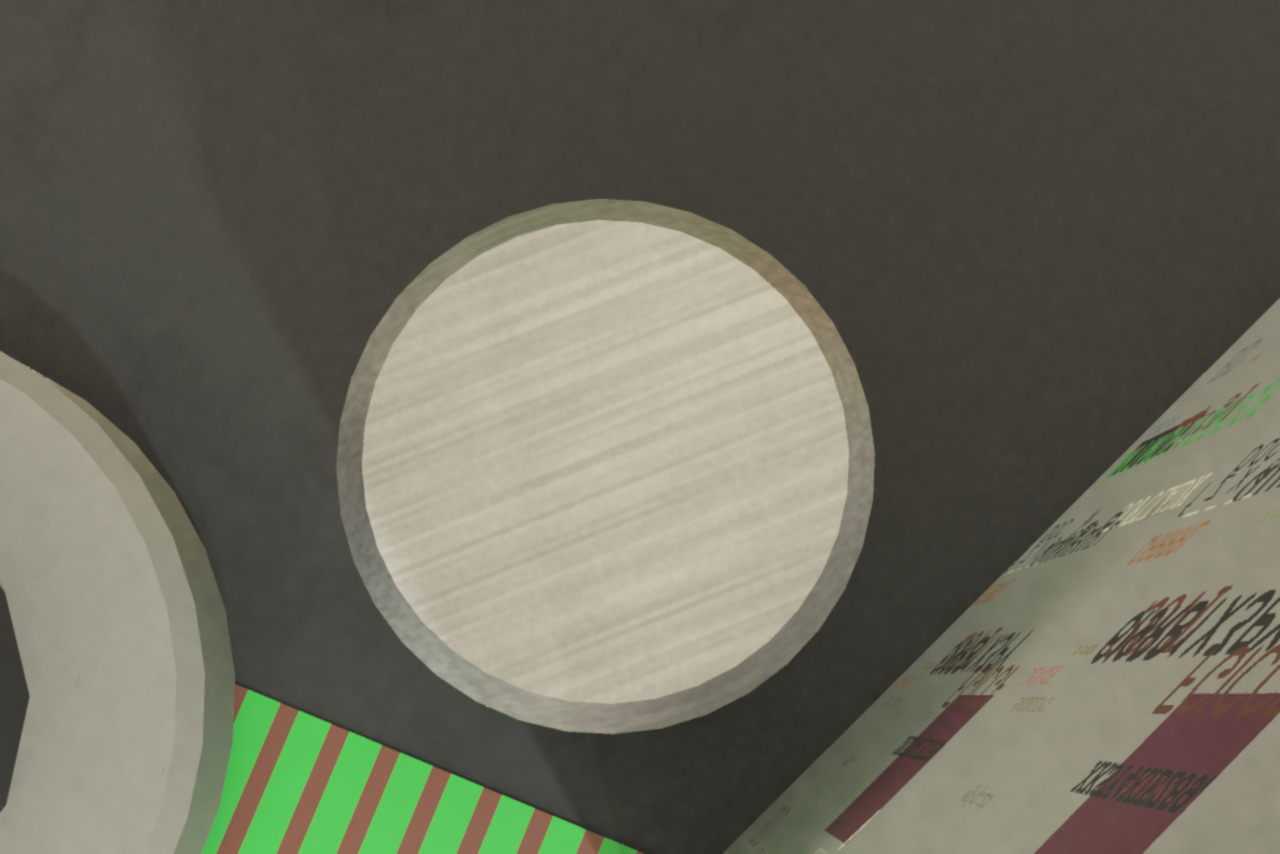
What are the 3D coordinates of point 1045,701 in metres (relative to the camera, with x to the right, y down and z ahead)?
(0.046, 0.031, 0.225)

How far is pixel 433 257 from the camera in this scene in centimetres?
38.5

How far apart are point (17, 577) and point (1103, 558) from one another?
182 mm

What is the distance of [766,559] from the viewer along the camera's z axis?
0.877ft

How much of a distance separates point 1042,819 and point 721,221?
22.4 centimetres

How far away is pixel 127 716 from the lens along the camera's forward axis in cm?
33.7

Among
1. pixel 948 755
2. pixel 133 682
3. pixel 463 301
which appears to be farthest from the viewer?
pixel 133 682

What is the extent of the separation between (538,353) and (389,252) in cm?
12.1

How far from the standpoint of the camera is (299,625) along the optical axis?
0.375m

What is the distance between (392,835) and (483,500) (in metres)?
0.123

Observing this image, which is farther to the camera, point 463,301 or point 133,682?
point 133,682

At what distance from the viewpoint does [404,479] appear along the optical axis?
0.268m

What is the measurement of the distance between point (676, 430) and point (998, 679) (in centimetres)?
5.5

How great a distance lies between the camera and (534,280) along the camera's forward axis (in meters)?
0.272

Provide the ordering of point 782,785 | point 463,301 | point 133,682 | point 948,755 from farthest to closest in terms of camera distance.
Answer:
point 782,785, point 133,682, point 463,301, point 948,755

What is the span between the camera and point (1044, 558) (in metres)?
0.342

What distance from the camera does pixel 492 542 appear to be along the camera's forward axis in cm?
26.7

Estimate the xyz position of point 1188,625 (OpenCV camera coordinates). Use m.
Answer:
(0.054, 0.019, 0.195)

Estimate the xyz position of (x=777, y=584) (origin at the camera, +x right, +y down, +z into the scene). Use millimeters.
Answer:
(18, 21, 267)

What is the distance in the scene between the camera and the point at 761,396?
0.270 m

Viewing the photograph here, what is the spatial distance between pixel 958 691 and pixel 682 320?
70 mm

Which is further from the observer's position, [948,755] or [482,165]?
[482,165]
